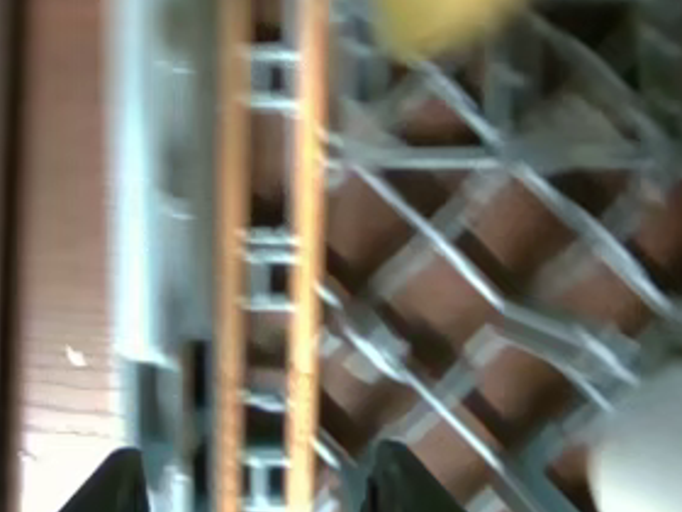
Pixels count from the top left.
Which has the lower depth value, the point at x=79, y=308 or the point at x=395, y=501?
(A) the point at x=79, y=308 (B) the point at x=395, y=501
B
Checking: how far is the point at x=422, y=318 from my camera right now?
(A) 13.5cm (B) 28.2cm
B
is the point at x=88, y=74 closer than 65cm to the camera
(A) No (B) Yes
B
Say the depth of the point at x=317, y=337.
(A) 13.8cm (B) 6.8cm (C) 27.9cm
C
